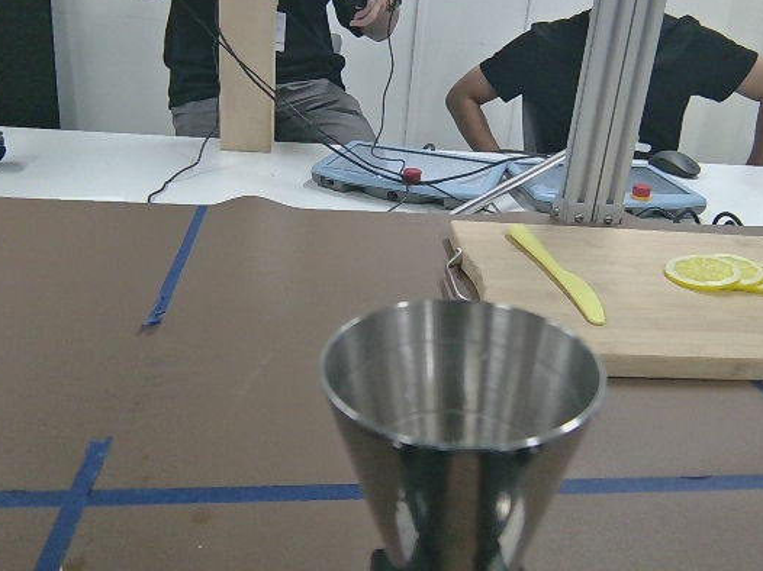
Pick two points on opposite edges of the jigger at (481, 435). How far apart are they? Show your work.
True size ≈ 5.9 cm
Edges: (341, 435), (579, 435)
Size in pixels = 579 - 341 = 238 px
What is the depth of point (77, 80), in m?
2.360
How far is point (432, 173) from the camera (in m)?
1.124
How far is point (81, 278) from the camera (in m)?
0.505
